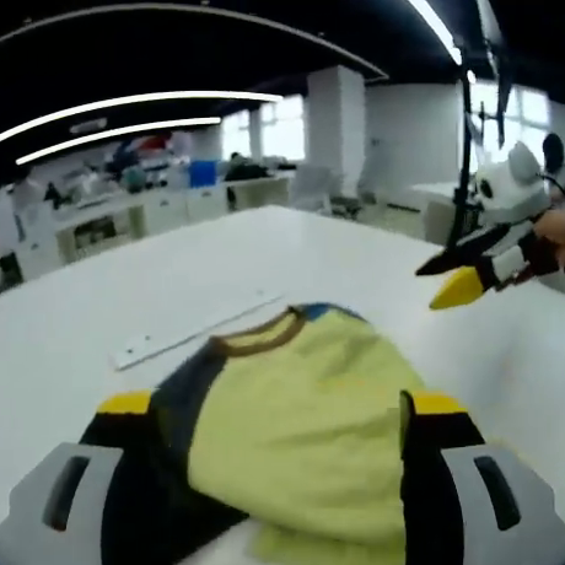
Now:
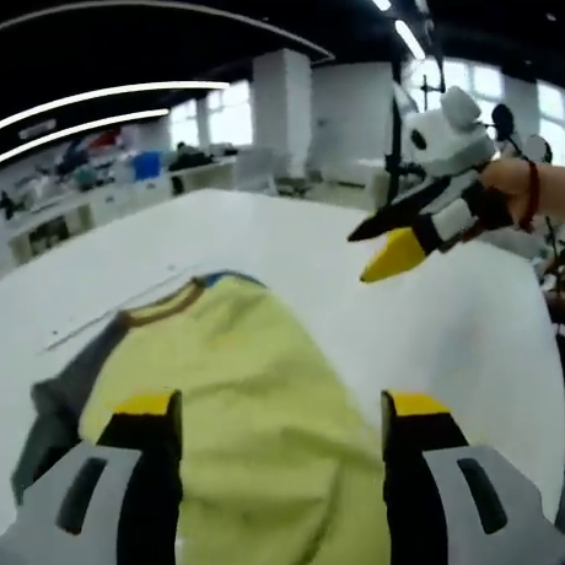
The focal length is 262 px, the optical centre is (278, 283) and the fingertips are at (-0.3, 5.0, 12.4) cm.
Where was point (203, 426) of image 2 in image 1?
[320, 471]
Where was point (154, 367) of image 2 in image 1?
[259, 406]
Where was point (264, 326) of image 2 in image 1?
[378, 368]
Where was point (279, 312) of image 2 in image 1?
[392, 354]
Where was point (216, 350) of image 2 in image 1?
[328, 391]
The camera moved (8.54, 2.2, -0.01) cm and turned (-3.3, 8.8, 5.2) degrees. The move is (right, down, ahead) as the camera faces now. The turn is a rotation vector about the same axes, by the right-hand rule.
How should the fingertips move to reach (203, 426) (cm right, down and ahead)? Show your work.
Same point in image 1: (320, 471)
Lens distortion: too large to triangulate
Estimated depth ≈ 17.2 cm
Right of the camera ≈ -5.7 cm
Down from the camera ≈ 10.9 cm
From the fingertips = (right, down, depth) - fingertips = (-5.7, 10.9, 17.2) - (-0.3, 5.0, 12.4) = (-5.4, 5.9, 4.8) cm
Between the fingers? no
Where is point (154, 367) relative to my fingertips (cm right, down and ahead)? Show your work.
Same point in image 1: (259, 406)
Lens distortion: too large to triangulate
Estimated depth ≈ 22.8 cm
Right of the camera ≈ -12.3 cm
Down from the camera ≈ 8.3 cm
From the fingertips = (right, down, depth) - fingertips = (-12.3, 8.3, 22.8) - (-0.3, 5.0, 12.4) = (-12.0, 3.3, 10.4) cm
Between the fingers? no
